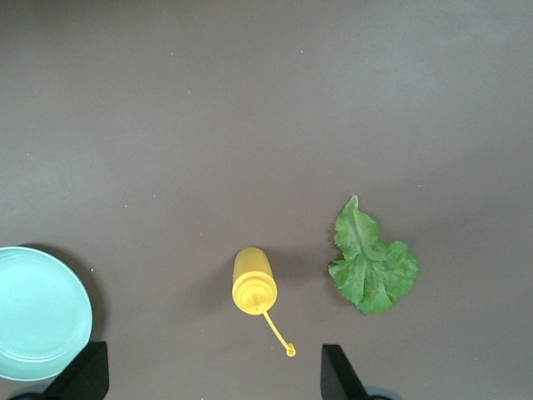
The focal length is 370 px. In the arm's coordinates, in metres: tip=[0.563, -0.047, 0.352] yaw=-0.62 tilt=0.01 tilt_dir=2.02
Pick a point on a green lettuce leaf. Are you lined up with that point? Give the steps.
Green lettuce leaf: at (376, 272)
Spot straight below the gripper: (234, 234)
Error right in the picture ≈ 0.202 m
Error up in the picture ≈ -0.057 m
Picture right, in the arm's axes = (cos(yaw), sin(yaw)) = (cos(-0.62), sin(-0.62)) = (0.814, -0.581)
Picture up, in the arm's axes = (-sin(yaw), cos(yaw)) = (0.581, 0.814)
Move = error right × picture right + error up × picture up = 0.202 × (0.814, -0.581) + (-0.057) × (0.581, 0.814) = (0.131, -0.164) m
Goal = tip + move = (0.563, -0.047) + (0.131, -0.164) = (0.694, -0.211) m
Distance to move = √(0.131² + (-0.164)²) = 0.210 m
Lined up (within 0.02 m)? 0.210 ≥ 0.02, so no
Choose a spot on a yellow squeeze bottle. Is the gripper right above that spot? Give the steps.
Yellow squeeze bottle: at (255, 288)
Spot straight below the gripper: (234, 234)
Error right in the picture ≈ 0.024 m
Error up in the picture ≈ -0.033 m
Picture right, in the arm's axes = (cos(yaw), sin(yaw)) = (cos(-0.62), sin(-0.62)) = (0.814, -0.581)
Picture up, in the arm's axes = (-sin(yaw), cos(yaw)) = (0.581, 0.814)
Move = error right × picture right + error up × picture up = 0.024 × (0.814, -0.581) + (-0.033) × (0.581, 0.814) = (0.000, -0.041) m
Goal = tip + move = (0.563, -0.047) + (0.000, -0.041) = (0.563, -0.088) m
Distance to move = √(0.000² + (-0.041)²) = 0.041 m
Lined up (within 0.02 m)? 0.041 ≥ 0.02, so no
